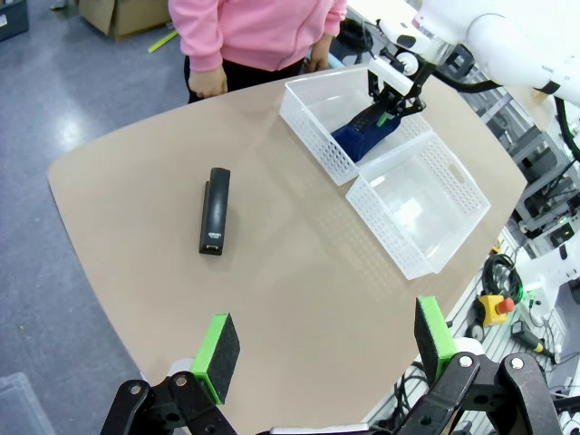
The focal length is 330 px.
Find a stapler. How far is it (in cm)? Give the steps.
Pixel: (214, 210)
Endpoints: (210, 253), (219, 168)
Span in the image = sqrt((219 - 210)^2 + (253 - 168)^2) = 85 px
Real span: about 12.0 cm
Distance = focal length * real span / span in the image = 330 * 12.0 / 85 = 46.6 cm
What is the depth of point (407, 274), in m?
0.552
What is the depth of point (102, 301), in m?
0.373
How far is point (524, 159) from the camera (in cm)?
234.9
